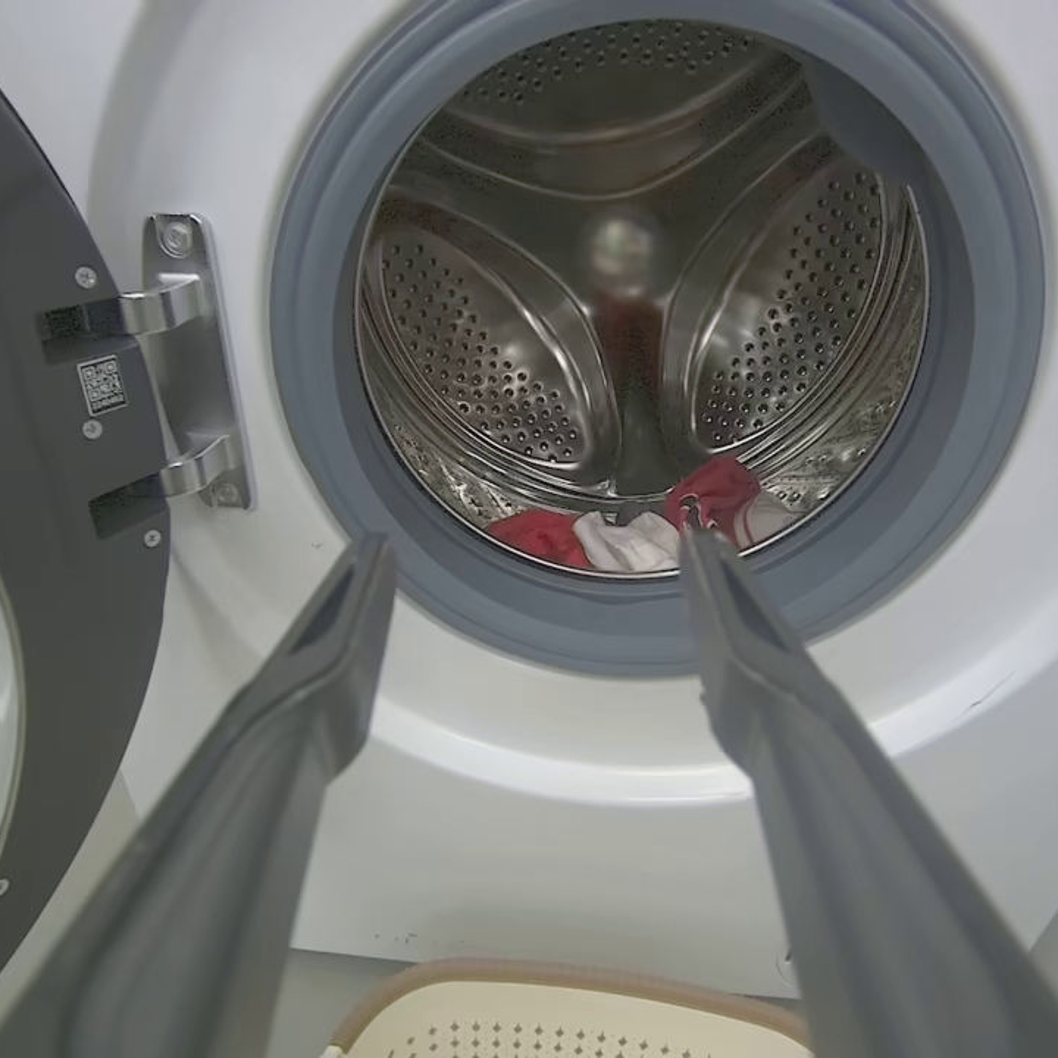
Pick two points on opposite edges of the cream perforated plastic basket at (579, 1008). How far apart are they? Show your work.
Actual span ≈ 23.9 cm
Opposite edges: (356, 1008), (781, 1008)
Span in pixels = 781 - 356 = 425 px
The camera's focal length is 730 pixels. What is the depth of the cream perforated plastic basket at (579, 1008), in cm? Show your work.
Depth = focal length × actual span / span in pixels = 730 × 23.9 / 425 = 41.1 cm
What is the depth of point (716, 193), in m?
0.635
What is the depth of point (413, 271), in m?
0.682
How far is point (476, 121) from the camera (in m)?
0.606
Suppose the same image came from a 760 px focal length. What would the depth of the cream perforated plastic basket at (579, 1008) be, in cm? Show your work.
Depth = focal length × actual span / span in pixels = 760 × 23.9 / 425 = 42.7 cm
